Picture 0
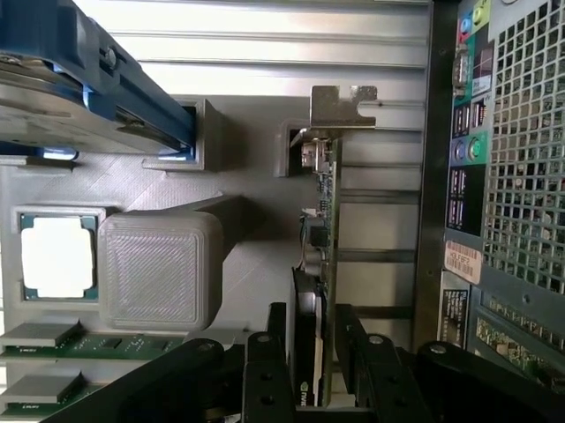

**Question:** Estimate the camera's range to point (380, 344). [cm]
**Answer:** About 11 centimetres

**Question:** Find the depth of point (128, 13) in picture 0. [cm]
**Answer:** About 22 centimetres

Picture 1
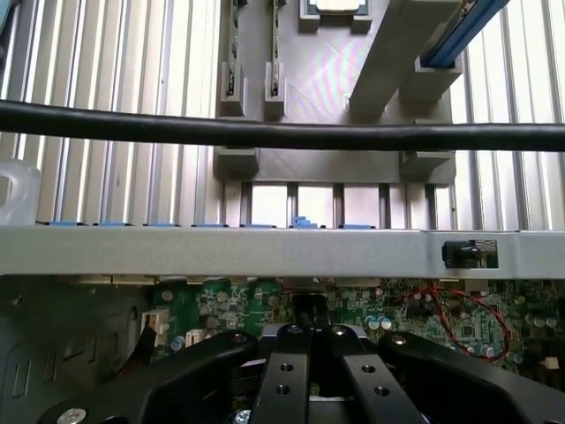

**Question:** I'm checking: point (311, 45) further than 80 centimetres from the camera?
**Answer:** No

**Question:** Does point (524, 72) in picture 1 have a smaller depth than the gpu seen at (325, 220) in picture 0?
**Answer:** No

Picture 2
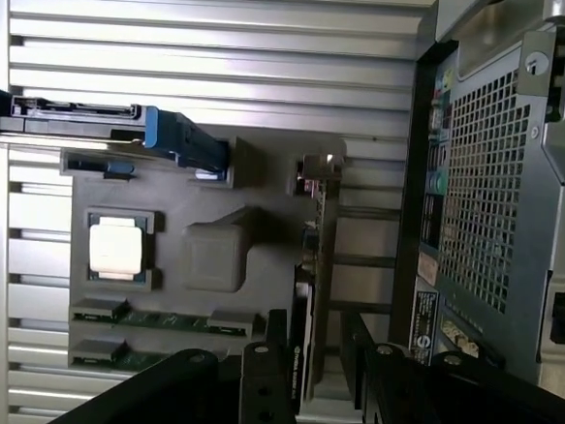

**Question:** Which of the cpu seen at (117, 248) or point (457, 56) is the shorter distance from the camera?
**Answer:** Point (457, 56)

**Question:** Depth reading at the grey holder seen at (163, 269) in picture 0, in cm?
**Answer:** About 8 centimetres

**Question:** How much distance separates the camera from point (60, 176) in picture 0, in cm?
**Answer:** About 22 centimetres

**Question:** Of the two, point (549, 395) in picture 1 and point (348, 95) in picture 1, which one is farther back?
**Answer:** Point (348, 95) in picture 1

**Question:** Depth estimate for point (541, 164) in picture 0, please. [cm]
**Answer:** About 13 centimetres

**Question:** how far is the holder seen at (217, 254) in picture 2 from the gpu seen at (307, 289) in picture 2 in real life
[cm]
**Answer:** About 9 centimetres

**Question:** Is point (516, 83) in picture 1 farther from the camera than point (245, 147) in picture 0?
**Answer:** Yes

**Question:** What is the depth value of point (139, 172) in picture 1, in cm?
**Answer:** About 30 centimetres

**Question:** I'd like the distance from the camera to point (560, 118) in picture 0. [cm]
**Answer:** About 13 centimetres

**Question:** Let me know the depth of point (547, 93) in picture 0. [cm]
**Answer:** About 13 centimetres

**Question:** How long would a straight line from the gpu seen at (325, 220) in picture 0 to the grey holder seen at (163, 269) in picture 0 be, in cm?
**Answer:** About 9 centimetres

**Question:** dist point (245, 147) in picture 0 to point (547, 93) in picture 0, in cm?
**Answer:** About 15 centimetres

